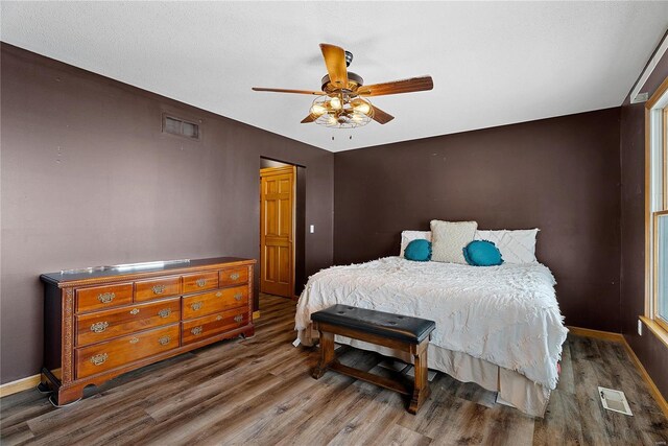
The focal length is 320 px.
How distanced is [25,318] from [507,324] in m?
3.40

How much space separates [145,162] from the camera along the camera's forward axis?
3.00 m

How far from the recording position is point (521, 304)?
6.73ft

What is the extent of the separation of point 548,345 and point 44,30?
3.81 meters

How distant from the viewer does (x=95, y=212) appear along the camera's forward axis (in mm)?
2658

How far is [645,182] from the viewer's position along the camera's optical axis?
251cm

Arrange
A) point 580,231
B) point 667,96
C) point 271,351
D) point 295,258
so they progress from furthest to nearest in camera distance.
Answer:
1. point 295,258
2. point 580,231
3. point 271,351
4. point 667,96

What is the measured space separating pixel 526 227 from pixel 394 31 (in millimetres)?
2959

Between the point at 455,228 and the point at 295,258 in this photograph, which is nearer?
the point at 455,228

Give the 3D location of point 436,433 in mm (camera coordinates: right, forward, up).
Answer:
(594, 1828, -1219)

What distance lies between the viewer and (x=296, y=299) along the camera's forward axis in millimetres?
4938

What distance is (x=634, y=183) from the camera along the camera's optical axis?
2.86 meters

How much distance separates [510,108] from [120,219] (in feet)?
13.3

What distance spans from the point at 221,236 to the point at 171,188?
78 cm

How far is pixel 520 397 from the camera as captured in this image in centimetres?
203

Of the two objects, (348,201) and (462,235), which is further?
(348,201)

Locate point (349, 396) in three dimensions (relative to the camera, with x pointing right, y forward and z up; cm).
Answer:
(11, 222, -122)

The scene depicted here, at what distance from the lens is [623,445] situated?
5.63 feet

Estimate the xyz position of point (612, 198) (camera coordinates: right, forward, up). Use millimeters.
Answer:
(2988, 3396, 258)

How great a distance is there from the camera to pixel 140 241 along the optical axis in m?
2.95

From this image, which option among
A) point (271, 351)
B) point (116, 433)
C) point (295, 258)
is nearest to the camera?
point (116, 433)

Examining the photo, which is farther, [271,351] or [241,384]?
[271,351]

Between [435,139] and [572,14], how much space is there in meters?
2.65
